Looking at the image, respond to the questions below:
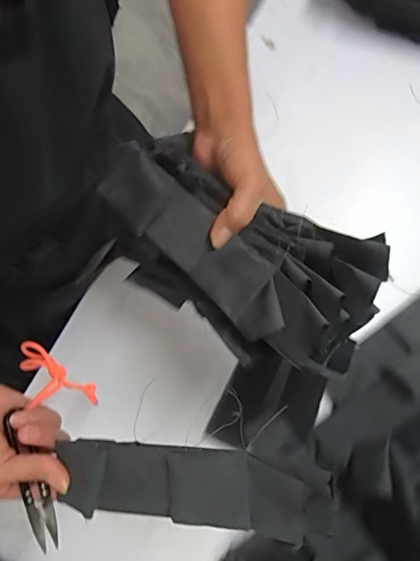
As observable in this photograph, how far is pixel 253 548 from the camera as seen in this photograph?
39.0 centimetres

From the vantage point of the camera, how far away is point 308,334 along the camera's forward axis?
0.918ft

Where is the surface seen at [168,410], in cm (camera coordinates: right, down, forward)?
(-4.3, 13.7, 46.6)

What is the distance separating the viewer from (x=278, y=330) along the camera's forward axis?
29.4cm

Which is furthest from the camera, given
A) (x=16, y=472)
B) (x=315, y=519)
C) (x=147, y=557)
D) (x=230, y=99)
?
(x=147, y=557)

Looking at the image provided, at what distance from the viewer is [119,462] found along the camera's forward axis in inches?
11.90

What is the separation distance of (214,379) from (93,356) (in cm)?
13.7

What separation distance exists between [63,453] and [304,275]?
0.216 m

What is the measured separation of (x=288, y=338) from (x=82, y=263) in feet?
0.789

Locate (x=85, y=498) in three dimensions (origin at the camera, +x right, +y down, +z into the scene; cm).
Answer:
(-8.6, 15.1, 30.6)

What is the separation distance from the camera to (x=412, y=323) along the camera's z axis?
19.10 inches

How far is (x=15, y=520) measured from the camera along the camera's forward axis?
44.1 cm

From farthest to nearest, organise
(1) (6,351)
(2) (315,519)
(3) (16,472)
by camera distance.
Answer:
1. (1) (6,351)
2. (3) (16,472)
3. (2) (315,519)

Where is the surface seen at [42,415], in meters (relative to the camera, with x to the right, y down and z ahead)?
(-0.129, 0.104, 0.341)

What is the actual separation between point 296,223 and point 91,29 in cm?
17.3

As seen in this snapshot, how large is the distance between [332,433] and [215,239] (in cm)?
24.2

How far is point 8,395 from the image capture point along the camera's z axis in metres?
0.339

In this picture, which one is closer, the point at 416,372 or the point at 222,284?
the point at 222,284

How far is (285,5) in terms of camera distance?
64.0 centimetres

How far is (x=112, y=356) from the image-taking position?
488 millimetres

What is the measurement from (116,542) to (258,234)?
1.113 feet

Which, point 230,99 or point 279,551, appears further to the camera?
point 279,551

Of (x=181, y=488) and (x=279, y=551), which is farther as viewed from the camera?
(x=279, y=551)
